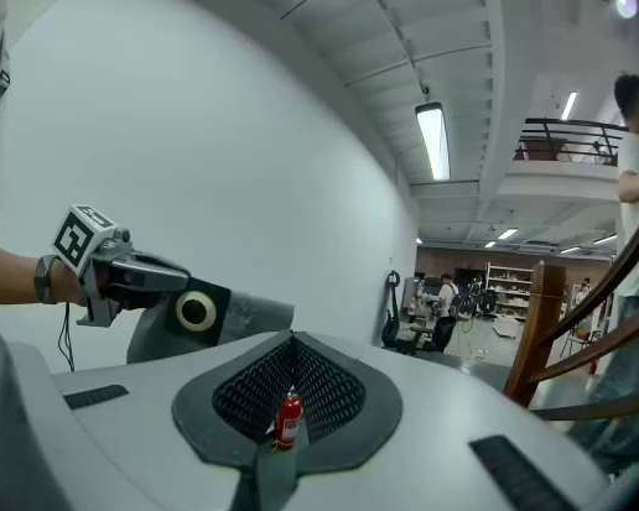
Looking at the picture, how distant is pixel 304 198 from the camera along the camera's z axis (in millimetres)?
919

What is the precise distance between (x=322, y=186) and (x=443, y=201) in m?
3.38

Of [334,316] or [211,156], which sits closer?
[211,156]

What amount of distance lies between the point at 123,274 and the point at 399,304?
3201 mm

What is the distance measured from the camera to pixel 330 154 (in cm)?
105.6

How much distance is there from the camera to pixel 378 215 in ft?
5.74

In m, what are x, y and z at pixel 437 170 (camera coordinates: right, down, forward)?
(1.236, -0.842, 1.668)

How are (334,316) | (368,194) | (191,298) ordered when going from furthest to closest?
1. (368,194)
2. (334,316)
3. (191,298)

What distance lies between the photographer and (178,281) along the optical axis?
21.6cm

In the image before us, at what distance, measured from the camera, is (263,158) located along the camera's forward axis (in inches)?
27.35

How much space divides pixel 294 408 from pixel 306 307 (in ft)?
1.87

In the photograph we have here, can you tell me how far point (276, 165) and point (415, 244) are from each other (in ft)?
11.25

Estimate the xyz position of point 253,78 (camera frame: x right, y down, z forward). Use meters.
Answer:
(-0.269, -0.768, 0.574)

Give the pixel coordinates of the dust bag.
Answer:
(244, 321)

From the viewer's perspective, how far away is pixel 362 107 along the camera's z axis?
137.8cm

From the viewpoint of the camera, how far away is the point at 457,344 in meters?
3.03

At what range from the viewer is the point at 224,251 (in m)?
0.62

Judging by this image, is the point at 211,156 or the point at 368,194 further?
the point at 368,194
